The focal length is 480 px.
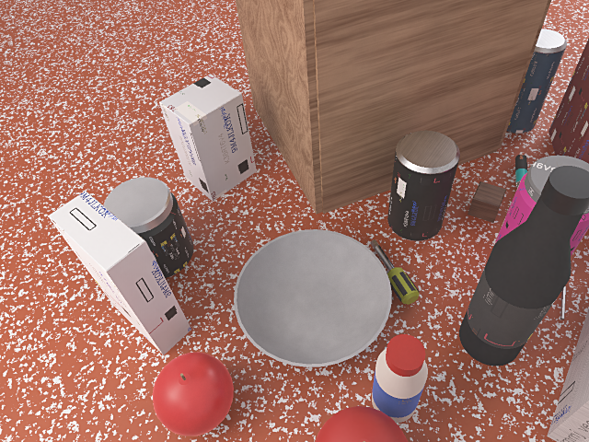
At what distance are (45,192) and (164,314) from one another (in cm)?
33.3

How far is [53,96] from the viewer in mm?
828

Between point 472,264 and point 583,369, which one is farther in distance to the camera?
point 472,264

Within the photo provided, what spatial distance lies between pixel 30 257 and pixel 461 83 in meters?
0.564

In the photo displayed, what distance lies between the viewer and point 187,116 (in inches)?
21.63

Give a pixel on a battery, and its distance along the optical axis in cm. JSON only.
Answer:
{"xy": [520, 168], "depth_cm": 62.0}

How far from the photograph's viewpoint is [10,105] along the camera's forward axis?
2.692 ft

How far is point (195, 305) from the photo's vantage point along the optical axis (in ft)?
1.778

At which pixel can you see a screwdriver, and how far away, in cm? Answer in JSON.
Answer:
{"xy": [398, 278], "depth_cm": 52.0}

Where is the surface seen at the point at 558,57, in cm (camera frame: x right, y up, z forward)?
(32.4, 20.1, 58.7)

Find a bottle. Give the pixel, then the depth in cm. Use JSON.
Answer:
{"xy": [399, 378], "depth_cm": 38.0}

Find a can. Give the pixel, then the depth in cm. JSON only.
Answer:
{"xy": [537, 81], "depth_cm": 61.0}

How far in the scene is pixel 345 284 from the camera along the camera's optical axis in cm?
53.8

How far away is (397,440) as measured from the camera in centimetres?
37.4

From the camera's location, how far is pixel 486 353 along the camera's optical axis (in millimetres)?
458

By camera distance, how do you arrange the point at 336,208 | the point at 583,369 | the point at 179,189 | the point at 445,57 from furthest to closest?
the point at 179,189, the point at 336,208, the point at 445,57, the point at 583,369

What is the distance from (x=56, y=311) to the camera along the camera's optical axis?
1.805 ft

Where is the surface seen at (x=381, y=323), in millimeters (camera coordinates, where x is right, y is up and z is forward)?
(85, -101, 467)

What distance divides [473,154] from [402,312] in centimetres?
26.1

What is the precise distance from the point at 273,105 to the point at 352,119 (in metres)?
0.154

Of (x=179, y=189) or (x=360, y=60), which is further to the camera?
(x=179, y=189)
